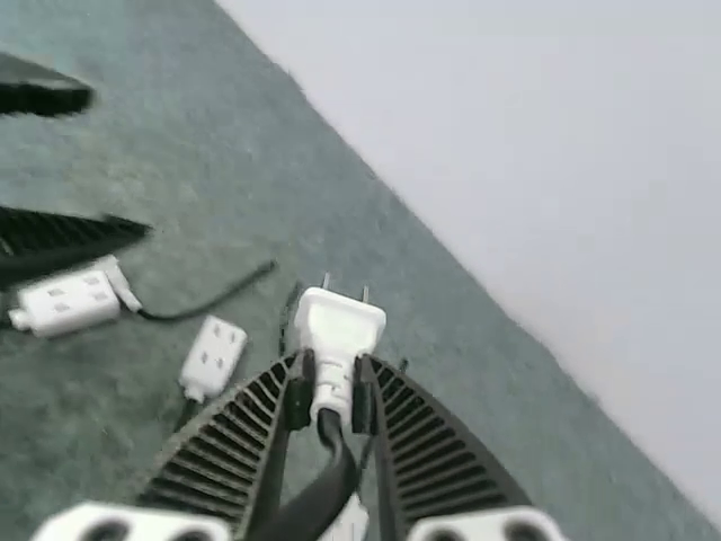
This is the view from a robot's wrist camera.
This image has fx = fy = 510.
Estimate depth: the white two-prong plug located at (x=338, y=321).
14.0 centimeters.
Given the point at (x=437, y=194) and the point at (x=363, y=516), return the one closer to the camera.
The point at (x=363, y=516).
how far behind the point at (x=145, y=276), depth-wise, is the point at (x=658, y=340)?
11.8 centimeters.
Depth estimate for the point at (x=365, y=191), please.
55.5 centimeters.
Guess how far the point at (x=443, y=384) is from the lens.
46.4 centimeters.
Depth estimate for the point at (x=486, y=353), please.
51.5 centimeters.
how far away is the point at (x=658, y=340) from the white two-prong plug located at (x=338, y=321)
46.0 centimeters.
